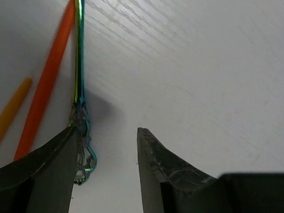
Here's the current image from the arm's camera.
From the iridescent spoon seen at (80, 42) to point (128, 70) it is 1.4 inches.
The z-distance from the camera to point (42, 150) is 4.0 inches.
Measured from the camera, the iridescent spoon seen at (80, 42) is 5.6 inches away.
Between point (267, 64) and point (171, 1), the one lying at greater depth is point (267, 64).
